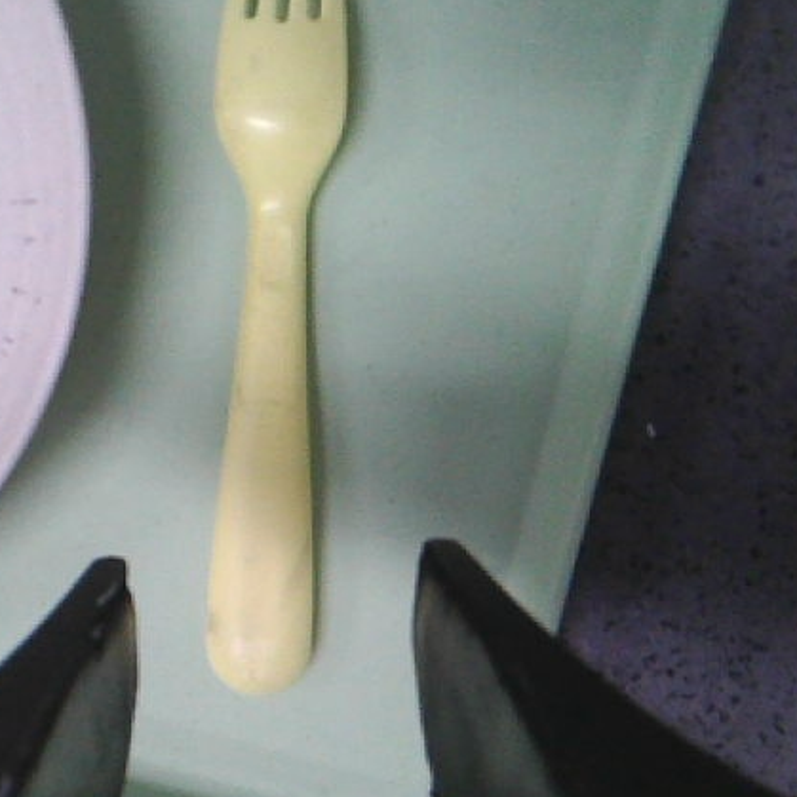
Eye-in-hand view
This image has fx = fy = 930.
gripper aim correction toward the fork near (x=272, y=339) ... left 0.3 cm / up 0.9 cm
